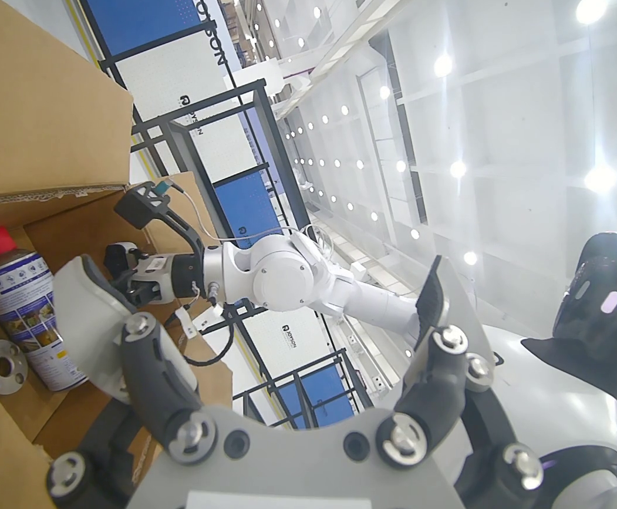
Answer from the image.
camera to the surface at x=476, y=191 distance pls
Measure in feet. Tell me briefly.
17.1 feet from the camera.
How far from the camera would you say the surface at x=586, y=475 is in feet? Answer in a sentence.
It's about 1.1 feet away.
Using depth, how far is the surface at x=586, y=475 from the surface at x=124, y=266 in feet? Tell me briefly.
~2.1 feet
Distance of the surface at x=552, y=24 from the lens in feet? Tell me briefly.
Looks like 10.6 feet.
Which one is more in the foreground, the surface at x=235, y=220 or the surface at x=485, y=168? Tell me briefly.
Should be the surface at x=235, y=220.
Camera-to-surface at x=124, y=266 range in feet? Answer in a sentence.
The surface at x=124, y=266 sits about 1.2 feet away.
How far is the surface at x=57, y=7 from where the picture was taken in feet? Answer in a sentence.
Its depth is about 6.0 feet.
